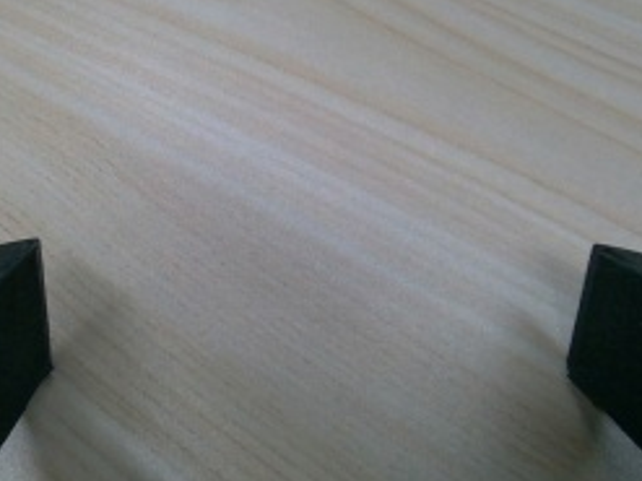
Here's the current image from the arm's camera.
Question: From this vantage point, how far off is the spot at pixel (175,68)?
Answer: 0.125 m

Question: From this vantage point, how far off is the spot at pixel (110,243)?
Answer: 0.106 m

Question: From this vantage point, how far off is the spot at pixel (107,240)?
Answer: 0.106 m

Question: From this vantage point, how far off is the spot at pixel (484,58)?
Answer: 0.136 m

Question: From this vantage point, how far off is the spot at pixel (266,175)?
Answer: 0.116 m

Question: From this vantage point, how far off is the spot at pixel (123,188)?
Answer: 0.111 m

